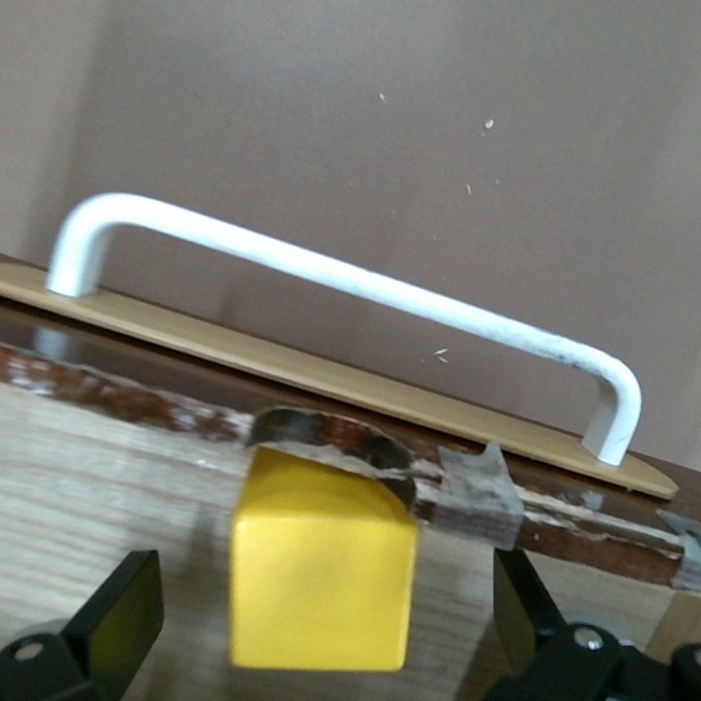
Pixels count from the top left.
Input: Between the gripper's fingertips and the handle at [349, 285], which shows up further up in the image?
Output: the handle at [349, 285]
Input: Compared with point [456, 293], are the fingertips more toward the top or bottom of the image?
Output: bottom
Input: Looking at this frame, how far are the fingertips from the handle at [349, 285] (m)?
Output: around 0.079 metres
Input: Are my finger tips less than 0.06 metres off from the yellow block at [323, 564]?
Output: yes
